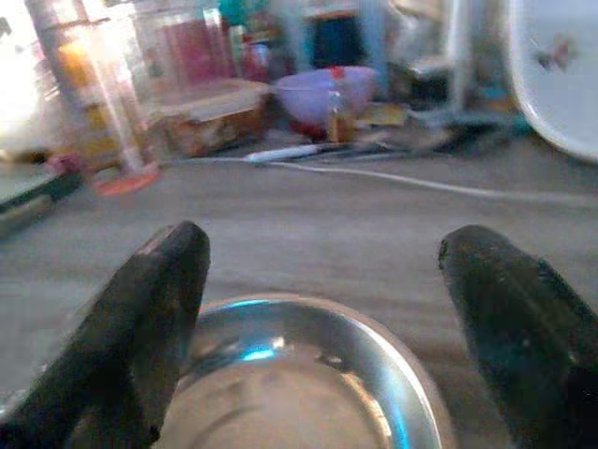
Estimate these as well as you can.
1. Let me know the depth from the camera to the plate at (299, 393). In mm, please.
159
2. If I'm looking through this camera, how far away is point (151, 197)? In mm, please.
379
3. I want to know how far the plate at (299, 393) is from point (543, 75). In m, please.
0.285
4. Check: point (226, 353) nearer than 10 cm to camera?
no
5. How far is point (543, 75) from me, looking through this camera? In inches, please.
11.2
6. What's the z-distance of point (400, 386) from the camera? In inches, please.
5.5
